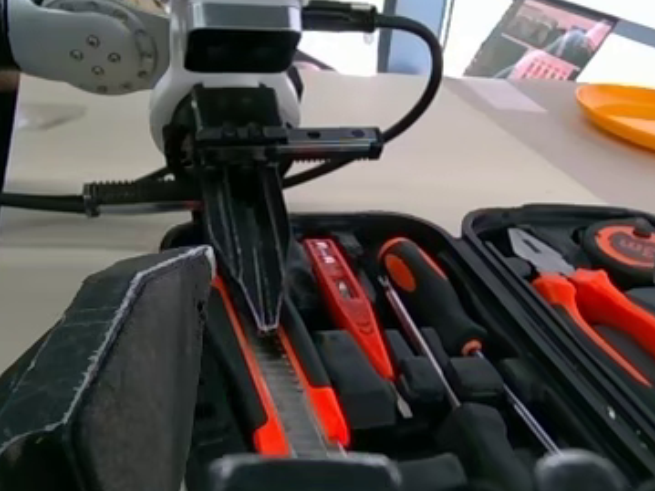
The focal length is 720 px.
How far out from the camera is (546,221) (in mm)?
403

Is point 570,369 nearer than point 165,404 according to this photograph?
No

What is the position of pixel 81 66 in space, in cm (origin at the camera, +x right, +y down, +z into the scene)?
(-11.3, -8.4, 34.8)

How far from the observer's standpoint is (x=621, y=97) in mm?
743

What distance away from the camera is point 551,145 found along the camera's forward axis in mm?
616

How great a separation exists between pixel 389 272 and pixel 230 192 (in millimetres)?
91

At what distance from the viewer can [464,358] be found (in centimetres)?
27.7

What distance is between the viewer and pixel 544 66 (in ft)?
3.629

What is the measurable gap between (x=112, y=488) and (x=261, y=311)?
19.8 cm

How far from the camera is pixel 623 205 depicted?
512 millimetres

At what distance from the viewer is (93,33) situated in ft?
1.102

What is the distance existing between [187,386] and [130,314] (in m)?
0.021

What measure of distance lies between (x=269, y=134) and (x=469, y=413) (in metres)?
0.132

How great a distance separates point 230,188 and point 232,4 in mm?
71

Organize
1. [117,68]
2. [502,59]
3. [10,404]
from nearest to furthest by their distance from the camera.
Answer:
[10,404], [117,68], [502,59]

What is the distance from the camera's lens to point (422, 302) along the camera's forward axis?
0.315 m

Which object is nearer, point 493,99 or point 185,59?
point 185,59

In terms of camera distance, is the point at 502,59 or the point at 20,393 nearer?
the point at 20,393

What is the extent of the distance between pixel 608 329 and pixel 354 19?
0.571 ft

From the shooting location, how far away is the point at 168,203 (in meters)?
0.335

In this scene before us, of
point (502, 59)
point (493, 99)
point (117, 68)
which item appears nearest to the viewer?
point (117, 68)

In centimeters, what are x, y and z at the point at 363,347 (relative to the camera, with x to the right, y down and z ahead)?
(1.5, 3.9, 28.1)

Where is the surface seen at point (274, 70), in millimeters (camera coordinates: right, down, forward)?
(-19, -68, 284)
